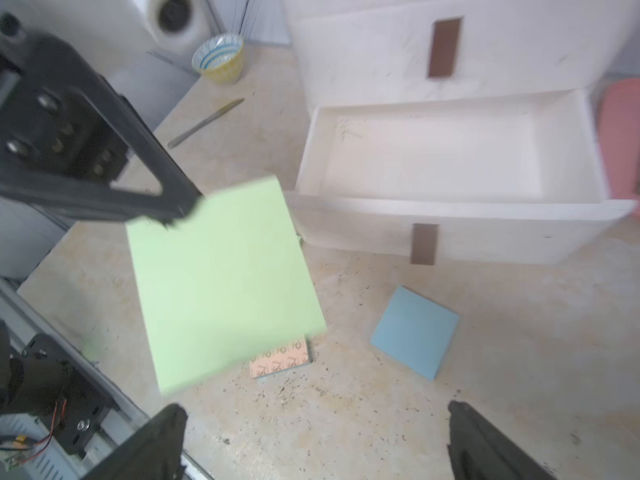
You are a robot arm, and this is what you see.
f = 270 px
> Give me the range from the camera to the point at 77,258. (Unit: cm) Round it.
49 cm
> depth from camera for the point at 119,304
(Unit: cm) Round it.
42 cm
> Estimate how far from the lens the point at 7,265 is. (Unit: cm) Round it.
51 cm
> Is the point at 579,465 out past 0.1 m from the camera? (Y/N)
Y
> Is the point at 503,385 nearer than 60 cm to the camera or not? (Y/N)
Y
